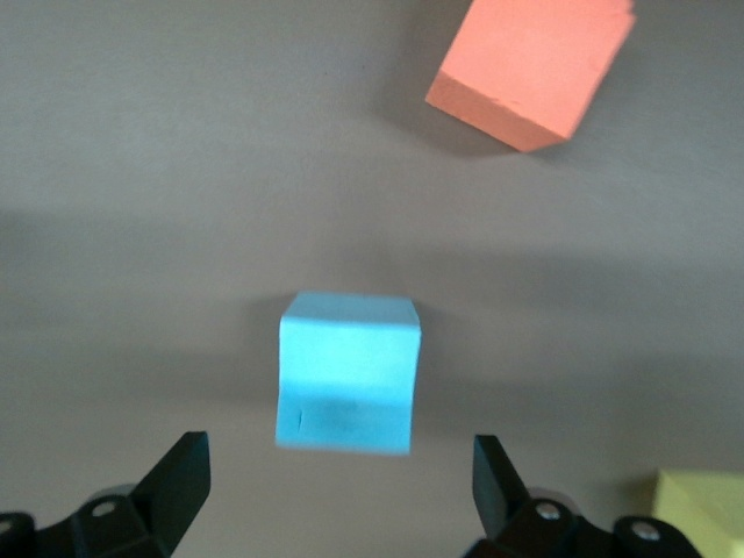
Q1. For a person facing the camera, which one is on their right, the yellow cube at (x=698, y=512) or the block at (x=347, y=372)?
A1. the block

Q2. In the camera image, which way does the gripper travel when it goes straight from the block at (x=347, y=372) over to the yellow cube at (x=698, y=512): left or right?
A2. right

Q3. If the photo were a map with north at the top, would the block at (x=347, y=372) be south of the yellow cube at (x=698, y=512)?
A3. no

